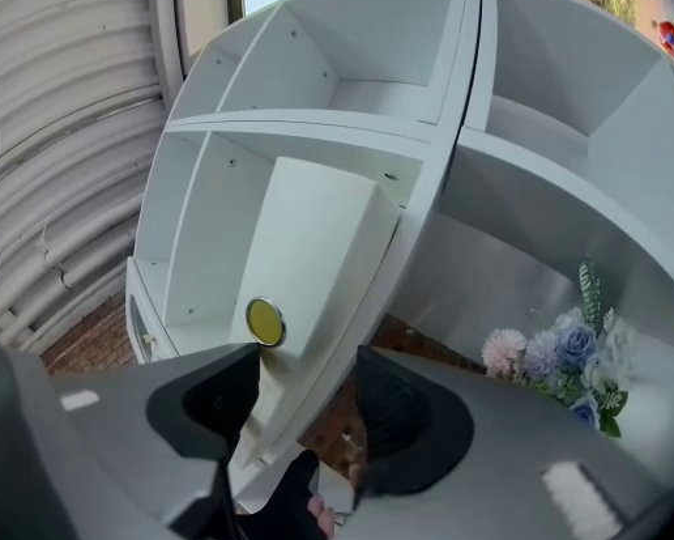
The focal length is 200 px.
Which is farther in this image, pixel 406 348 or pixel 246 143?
pixel 406 348

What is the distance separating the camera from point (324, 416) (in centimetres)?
59.7

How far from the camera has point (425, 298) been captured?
736 mm

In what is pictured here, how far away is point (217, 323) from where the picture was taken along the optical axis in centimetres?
39.6

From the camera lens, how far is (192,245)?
28.5 cm

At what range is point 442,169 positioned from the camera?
0.373 ft

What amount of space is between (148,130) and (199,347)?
1.47 metres

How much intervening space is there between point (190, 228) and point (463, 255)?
71.0 centimetres

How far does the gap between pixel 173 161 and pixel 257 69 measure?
364 millimetres

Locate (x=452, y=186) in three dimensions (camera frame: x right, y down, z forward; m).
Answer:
(0.117, -0.080, 0.175)

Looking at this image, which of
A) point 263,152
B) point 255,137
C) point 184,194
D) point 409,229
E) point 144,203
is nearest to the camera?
point 409,229

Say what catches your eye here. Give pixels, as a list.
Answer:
- small yellow disc [265,322]

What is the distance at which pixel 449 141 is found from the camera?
10.8cm

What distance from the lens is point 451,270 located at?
24.49 inches

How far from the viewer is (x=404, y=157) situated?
124 millimetres

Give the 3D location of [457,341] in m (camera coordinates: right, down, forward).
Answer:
(0.490, 0.293, 0.737)

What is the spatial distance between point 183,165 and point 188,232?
322 millimetres

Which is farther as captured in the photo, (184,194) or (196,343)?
(184,194)
